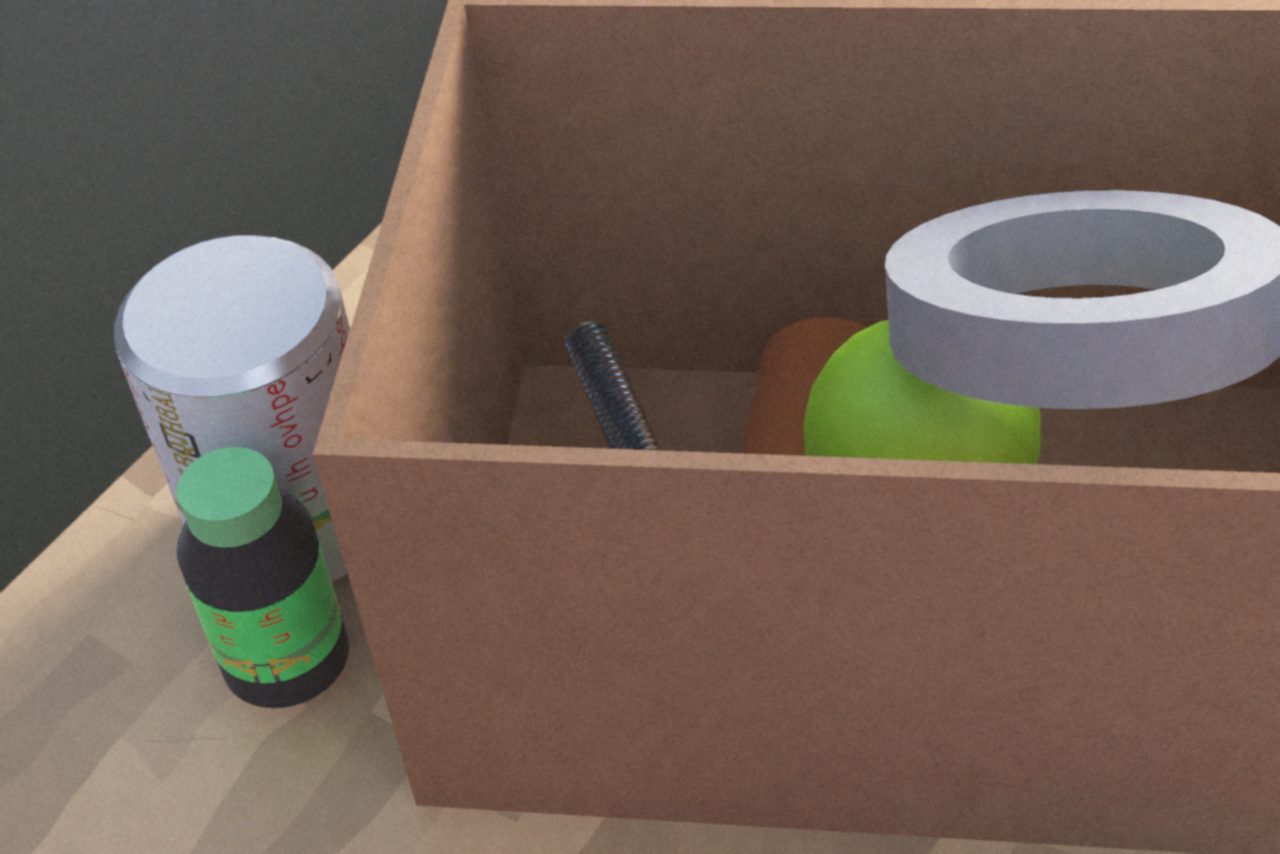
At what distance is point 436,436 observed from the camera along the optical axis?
2.009 feet

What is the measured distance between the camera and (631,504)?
1.647 feet

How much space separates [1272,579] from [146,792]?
36.1 centimetres

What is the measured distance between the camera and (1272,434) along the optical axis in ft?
2.30

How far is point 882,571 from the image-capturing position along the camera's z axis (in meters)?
0.51

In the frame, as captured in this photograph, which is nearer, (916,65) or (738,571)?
(738,571)

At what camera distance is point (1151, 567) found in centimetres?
49.7

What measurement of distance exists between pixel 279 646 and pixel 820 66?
0.26 m

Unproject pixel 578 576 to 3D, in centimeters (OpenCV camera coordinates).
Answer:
(-1.7, 4.0, 52.7)

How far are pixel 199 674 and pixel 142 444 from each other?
0.60m

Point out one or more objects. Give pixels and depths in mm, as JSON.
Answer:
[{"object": "bottle", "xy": [258, 581], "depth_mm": 610}]

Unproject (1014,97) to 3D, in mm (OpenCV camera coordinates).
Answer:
(121, -107, 633)

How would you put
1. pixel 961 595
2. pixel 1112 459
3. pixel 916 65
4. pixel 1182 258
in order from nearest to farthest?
pixel 961 595 < pixel 1182 258 < pixel 916 65 < pixel 1112 459

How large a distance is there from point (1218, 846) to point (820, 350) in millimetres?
204

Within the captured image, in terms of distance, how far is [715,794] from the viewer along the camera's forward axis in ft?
1.97

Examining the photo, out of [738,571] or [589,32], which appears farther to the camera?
[589,32]

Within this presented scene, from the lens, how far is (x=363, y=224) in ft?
4.46

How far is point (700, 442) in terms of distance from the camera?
719mm
